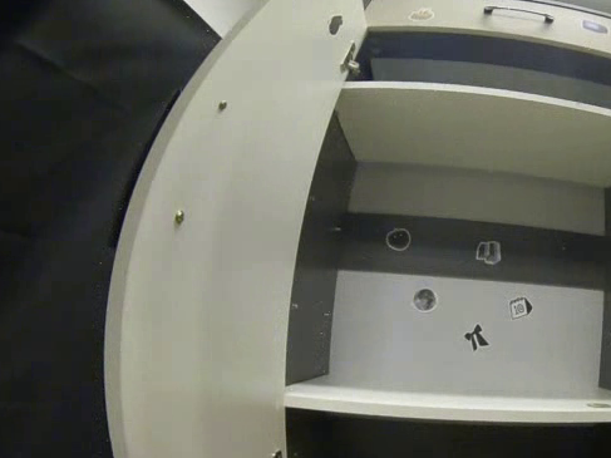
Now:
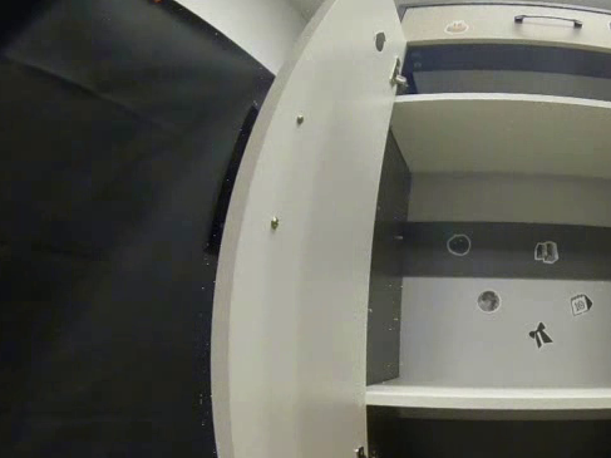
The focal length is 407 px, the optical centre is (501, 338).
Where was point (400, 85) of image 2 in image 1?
[352, 71]
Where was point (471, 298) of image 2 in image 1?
[406, 295]
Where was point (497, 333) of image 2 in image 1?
[431, 333]
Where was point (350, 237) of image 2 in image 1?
[274, 229]
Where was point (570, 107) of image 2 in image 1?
[527, 103]
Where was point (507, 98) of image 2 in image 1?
[462, 90]
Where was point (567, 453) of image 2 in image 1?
out of view
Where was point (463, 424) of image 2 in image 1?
[391, 427]
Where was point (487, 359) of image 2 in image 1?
[418, 361]
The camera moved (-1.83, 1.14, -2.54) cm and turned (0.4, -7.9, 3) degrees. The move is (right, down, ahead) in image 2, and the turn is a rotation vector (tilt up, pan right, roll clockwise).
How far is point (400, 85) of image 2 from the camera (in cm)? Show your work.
Match in image 1: (352, 71)
Lens distortion: too large to triangulate
Estimated depth ≈ 46.1 cm
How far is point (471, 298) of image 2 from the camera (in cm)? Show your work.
Match in image 1: (406, 295)
Lens distortion: too large to triangulate
Estimated depth ≈ 71.2 cm
